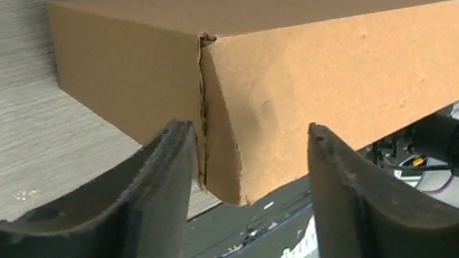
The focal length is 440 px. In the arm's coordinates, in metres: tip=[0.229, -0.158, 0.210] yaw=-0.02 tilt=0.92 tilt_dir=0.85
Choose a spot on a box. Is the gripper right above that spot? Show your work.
Box: at (254, 61)
Going straight down, the gripper lands at: (237, 124)
Offset right in the picture ≈ 0.011 m
Offset up in the picture ≈ 0.020 m
Picture right, in the arm's axes = (cos(yaw), sin(yaw)) = (cos(-0.02), sin(-0.02)) = (1.000, -0.020)
Picture up, in the arm's axes = (-sin(yaw), cos(yaw)) = (0.020, 1.000)
Move = offset right × picture right + offset up × picture up = 0.011 × (1.000, -0.020) + 0.020 × (0.020, 1.000) = (0.011, 0.020) m
New position = tip + move = (0.229, -0.158) + (0.011, 0.020) = (0.240, -0.138) m
Distance to move = √(0.011² + 0.020²) = 0.023 m
Lined up (within 0.02 m)? 0.023 ≥ 0.02, so no
